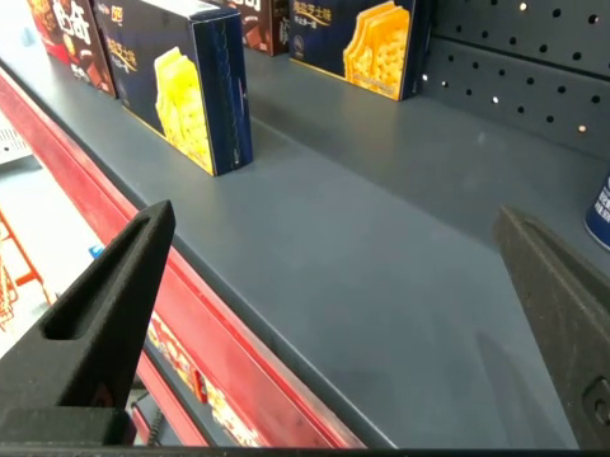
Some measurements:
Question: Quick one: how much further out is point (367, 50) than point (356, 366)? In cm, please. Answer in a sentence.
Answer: The gap is 20.7 centimetres.

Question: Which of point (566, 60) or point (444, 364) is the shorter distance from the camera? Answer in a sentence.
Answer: Point (444, 364) is the nearer one.

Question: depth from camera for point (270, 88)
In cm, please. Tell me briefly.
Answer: About 43.6 centimetres.

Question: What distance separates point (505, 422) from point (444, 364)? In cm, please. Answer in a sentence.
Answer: They're about 3.5 centimetres apart.

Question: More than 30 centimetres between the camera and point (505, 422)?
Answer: no

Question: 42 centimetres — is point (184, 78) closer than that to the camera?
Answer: yes

